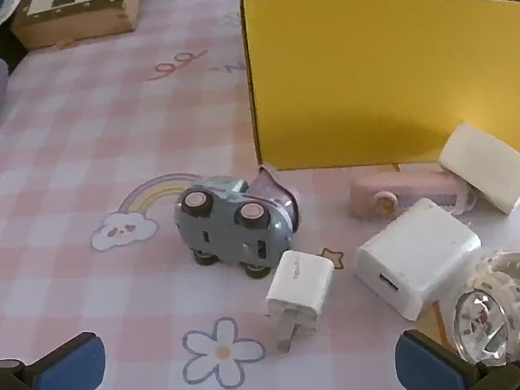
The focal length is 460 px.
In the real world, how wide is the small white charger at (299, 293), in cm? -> around 2.5 cm
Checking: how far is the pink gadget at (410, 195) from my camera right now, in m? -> around 0.242 m
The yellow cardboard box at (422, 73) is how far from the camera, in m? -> around 0.232 m
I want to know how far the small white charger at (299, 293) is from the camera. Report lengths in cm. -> around 20.0 cm
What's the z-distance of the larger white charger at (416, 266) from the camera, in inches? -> around 8.0 in
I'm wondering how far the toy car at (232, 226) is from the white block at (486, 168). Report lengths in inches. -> around 5.6 in
